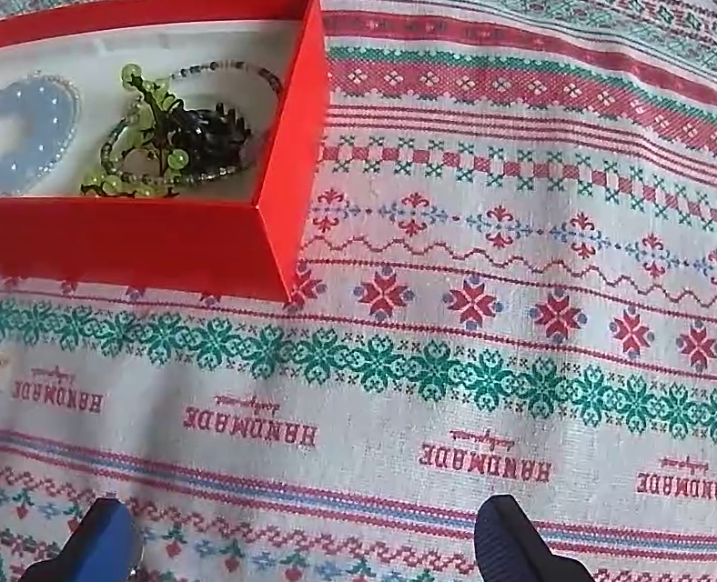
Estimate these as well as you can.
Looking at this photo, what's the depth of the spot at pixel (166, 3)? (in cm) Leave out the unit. 17.9
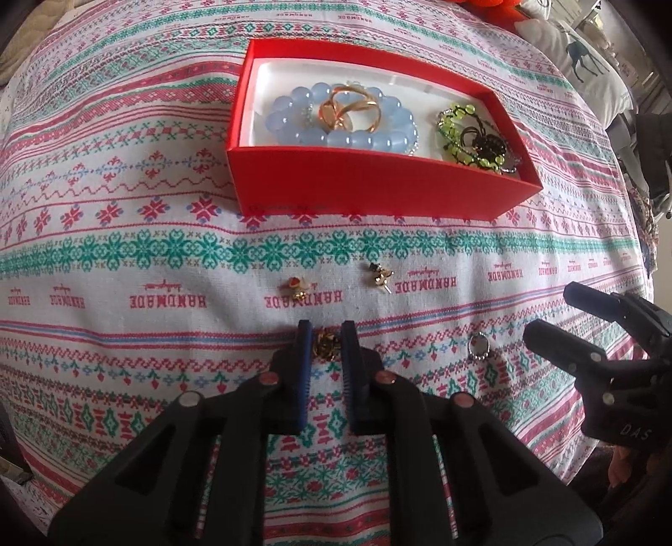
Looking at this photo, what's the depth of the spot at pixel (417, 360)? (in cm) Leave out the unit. 12.8
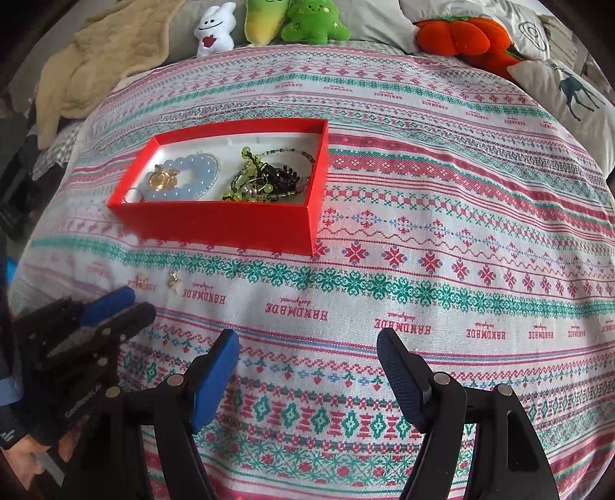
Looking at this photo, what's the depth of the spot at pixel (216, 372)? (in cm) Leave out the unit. 8.4
